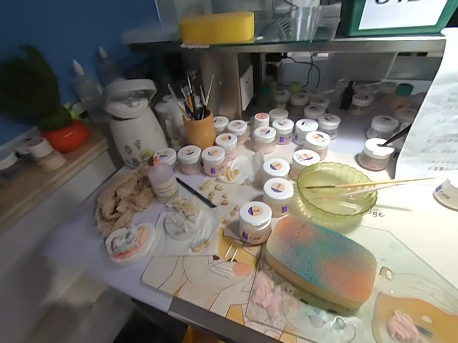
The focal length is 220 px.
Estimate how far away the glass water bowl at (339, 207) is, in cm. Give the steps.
Endpoints: (293, 195), (377, 195)
Real size ≈ 14.8 cm
Size in pixels = 377 - 293 = 84 px
Depth = focal length * real size / size in pixels = 220 * 14.8 / 84 = 38.8 cm
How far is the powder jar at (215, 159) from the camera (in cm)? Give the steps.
Endpoints: (213, 145), (213, 176)
Real size ≈ 7.0 cm
Size in pixels = 176 - 145 = 31 px
Depth = focal length * real size / size in pixels = 220 * 7.0 / 31 = 49.7 cm
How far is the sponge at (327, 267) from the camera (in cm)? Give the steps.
Endpoints: (269, 235), (373, 287)
Real size ≈ 16.5 cm
Size in pixels = sqrt((373 - 269)^2 + (287 - 235)^2) = 116 px
Depth = focal length * real size / size in pixels = 220 * 16.5 / 116 = 31.3 cm
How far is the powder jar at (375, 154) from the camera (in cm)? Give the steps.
Endpoints: (383, 139), (367, 170)
Real size ≈ 7.2 cm
Size in pixels = sqrt((383 - 367)^2 + (170 - 139)^2) = 35 px
Depth = focal length * real size / size in pixels = 220 * 7.2 / 35 = 45.3 cm
